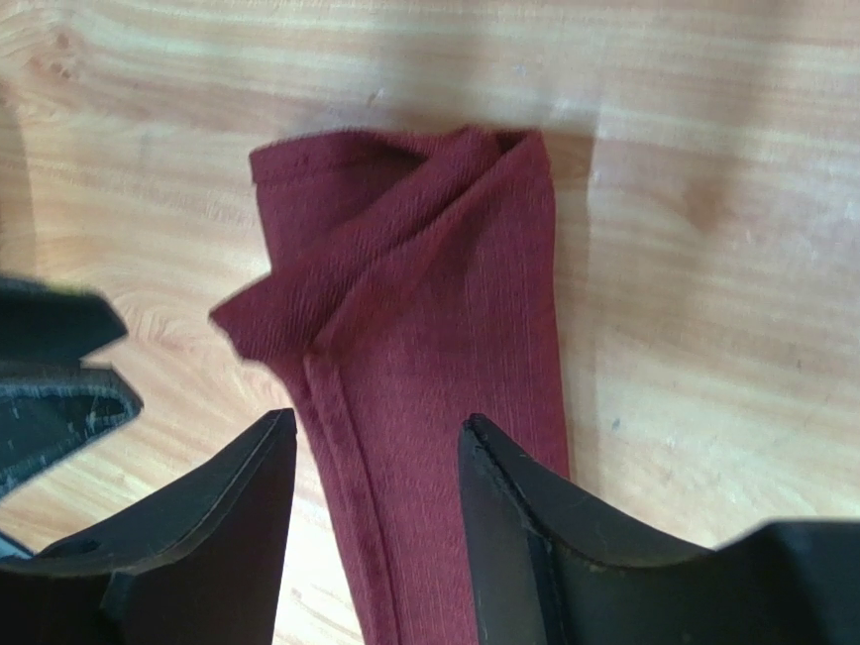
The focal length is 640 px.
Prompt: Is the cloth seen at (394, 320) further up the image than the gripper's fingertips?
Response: Yes

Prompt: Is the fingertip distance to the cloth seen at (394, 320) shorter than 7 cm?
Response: Yes

